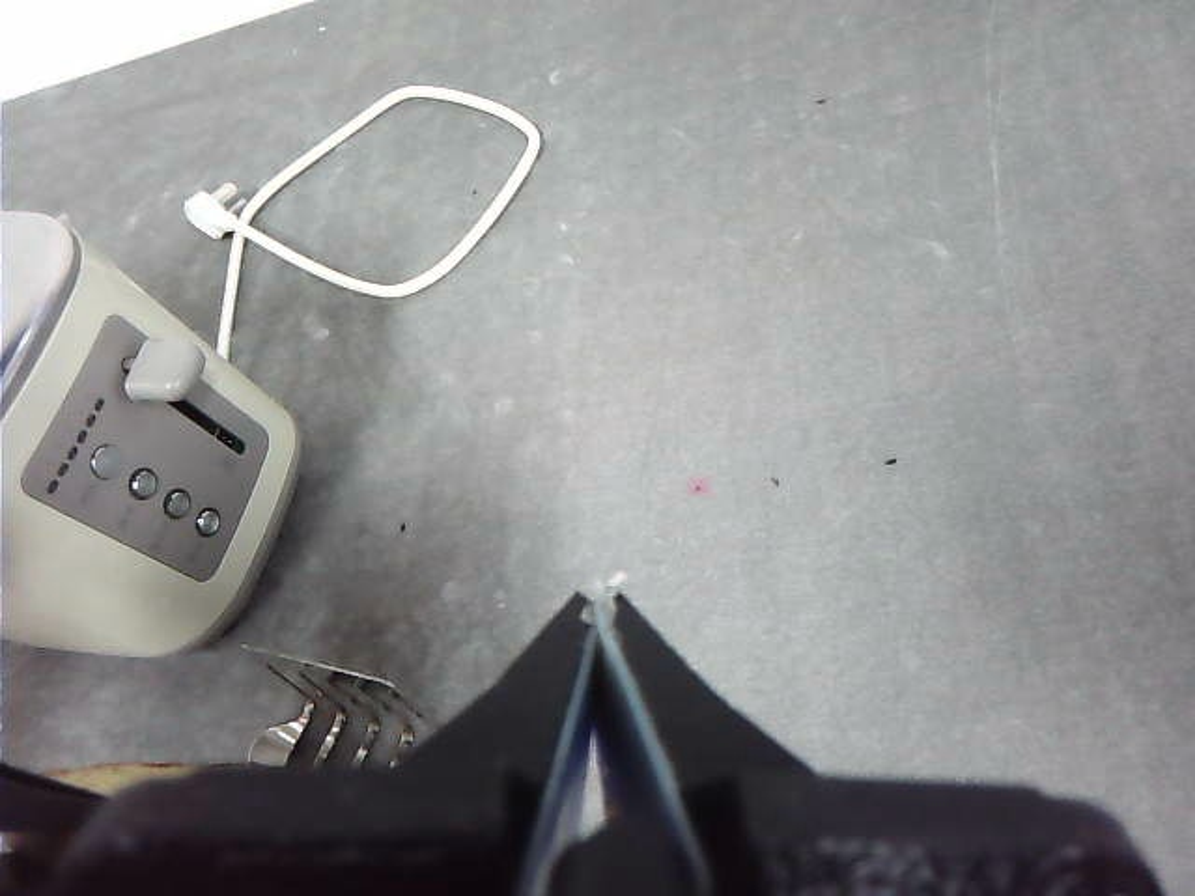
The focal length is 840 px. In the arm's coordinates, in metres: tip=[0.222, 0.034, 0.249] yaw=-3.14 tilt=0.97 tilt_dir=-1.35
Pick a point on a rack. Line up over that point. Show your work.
Rack: at (338, 725)
Going straight down, the gripper lands at: (786, 832)
Gap right in the image ≈ -0.202 m
Gap up in the image ≈ 0.051 m
Image right, in the arm's axes = (cos(yaw), sin(yaw)) = (cos(-3.14), sin(-3.14)) = (-1.000, -0.002)
Image up, in the arm's axes = (-sin(yaw), cos(yaw)) = (0.002, -1.000)
Move = gap right * image right + gap up * image up = -0.202 * (-1.000, -0.002) + 0.051 * (0.002, -1.000) = (0.202, -0.051) m
Target = tip + move = (0.222, 0.034) + (0.202, -0.051) = (0.424, -0.017) m
Length of the move = sqrt(0.202^2 + (-0.051)^2) = 0.208 m
Already lined up (within 0.02 m)? 0.208 >= 0.02, so no
